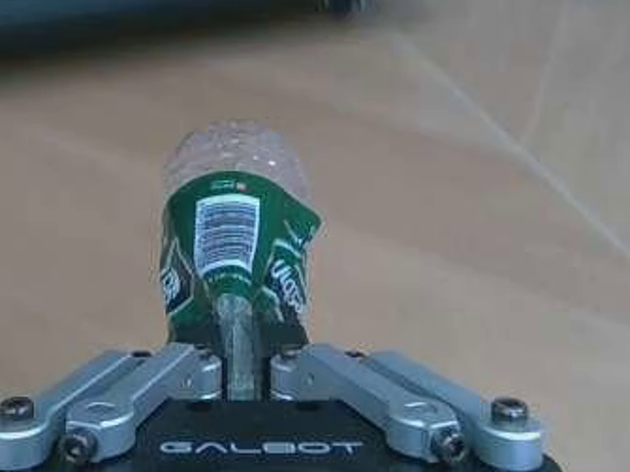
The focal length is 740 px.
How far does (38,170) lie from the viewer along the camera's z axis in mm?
456

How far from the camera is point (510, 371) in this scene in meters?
0.415

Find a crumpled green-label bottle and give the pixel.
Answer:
(232,237)

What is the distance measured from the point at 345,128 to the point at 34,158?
0.735ft

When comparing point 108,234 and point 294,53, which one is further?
point 294,53

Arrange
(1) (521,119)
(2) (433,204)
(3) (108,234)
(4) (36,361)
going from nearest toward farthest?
1. (4) (36,361)
2. (3) (108,234)
3. (2) (433,204)
4. (1) (521,119)

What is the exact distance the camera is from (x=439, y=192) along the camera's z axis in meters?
0.511

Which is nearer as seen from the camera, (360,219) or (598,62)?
(360,219)

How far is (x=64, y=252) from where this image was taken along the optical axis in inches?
16.31

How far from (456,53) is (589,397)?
1.070ft

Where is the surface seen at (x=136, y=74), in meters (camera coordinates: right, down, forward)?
(-0.137, -0.125, 0.550)

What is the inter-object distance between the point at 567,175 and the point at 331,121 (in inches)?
6.53

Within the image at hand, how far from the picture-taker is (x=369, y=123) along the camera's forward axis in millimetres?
555

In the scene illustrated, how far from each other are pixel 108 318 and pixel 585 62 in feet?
1.528

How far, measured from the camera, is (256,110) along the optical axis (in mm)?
546

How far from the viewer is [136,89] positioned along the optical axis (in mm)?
536

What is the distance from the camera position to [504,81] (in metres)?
0.613

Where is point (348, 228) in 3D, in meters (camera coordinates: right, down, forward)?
(0.020, -0.005, 0.476)
